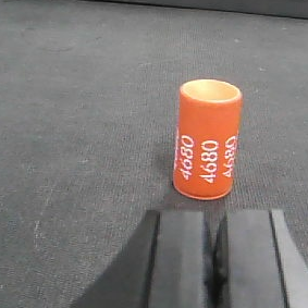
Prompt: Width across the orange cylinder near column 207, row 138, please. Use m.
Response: 0.046

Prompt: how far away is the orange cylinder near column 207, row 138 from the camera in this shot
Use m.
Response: 0.376

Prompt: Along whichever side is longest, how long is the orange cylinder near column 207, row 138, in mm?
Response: 89

